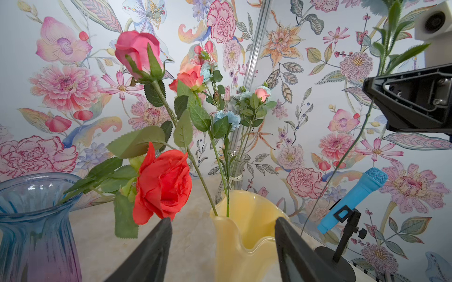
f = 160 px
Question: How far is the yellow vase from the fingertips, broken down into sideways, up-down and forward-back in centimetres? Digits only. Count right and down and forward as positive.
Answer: (+3.2, +14.1, +6.1)

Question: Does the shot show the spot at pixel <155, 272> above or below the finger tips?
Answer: below

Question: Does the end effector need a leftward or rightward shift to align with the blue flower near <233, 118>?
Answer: right

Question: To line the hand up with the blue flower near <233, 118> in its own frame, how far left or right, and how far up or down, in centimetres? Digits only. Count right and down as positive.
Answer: (+2.1, +3.8)

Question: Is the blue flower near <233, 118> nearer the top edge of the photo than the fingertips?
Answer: yes

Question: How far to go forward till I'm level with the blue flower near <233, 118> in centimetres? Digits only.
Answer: 27.8

